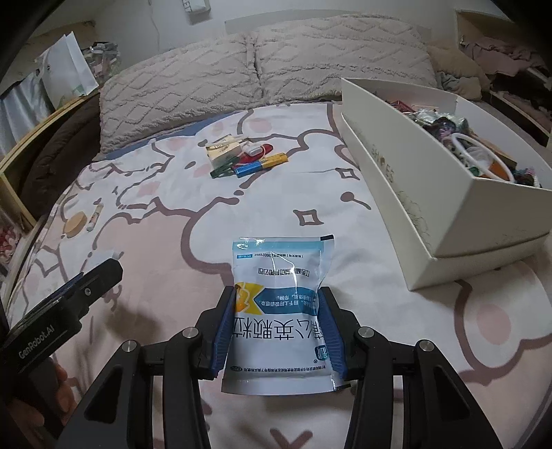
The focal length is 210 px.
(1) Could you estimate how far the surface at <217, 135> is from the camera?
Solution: 401 millimetres
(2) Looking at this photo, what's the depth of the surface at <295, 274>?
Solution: 126 millimetres
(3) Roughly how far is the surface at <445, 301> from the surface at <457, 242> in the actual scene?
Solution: 63 millimetres
